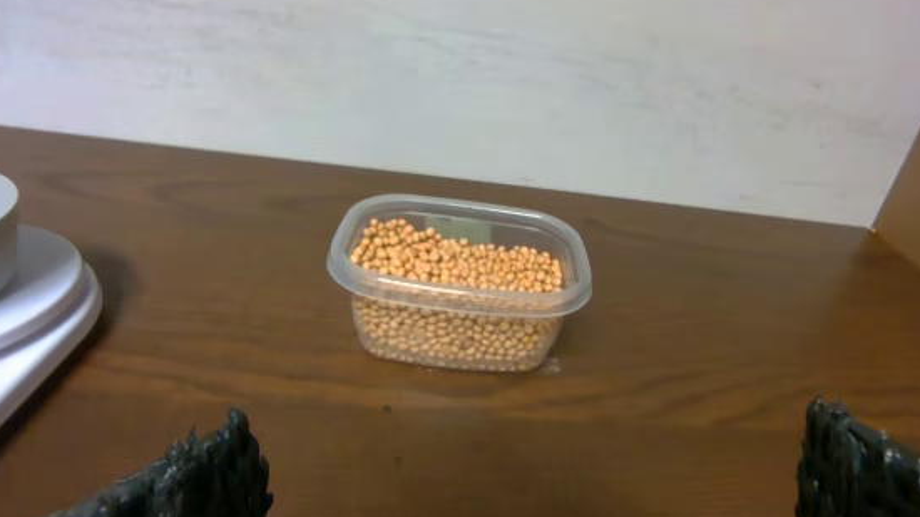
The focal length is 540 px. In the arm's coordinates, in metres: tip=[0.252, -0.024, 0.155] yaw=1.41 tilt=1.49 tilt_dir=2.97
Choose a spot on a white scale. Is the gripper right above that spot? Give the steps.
White scale: at (47, 303)
Going straight down, the gripper lands: below the image
Error right in the image ≈ -0.242 m
Error up in the image ≈ 0.178 m
Image right, in the arm's axes = (cos(yaw), sin(yaw)) = (cos(1.41), sin(1.41)) = (0.160, 0.987)
Image up, in the arm's axes = (-sin(yaw), cos(yaw)) = (-0.987, 0.160)
Move = error right × image right + error up × image up = -0.242 × (0.160, 0.987) + 0.178 × (-0.987, 0.160) = (-0.214, -0.210) m
Goal = tip + move = (0.252, -0.024) + (-0.214, -0.210) = (0.038, -0.234) m
Length of the move = √((-0.214)² + (-0.210)²) = 0.300 m
Lined up (within 0.02 m)? 0.300 ≥ 0.02, so no
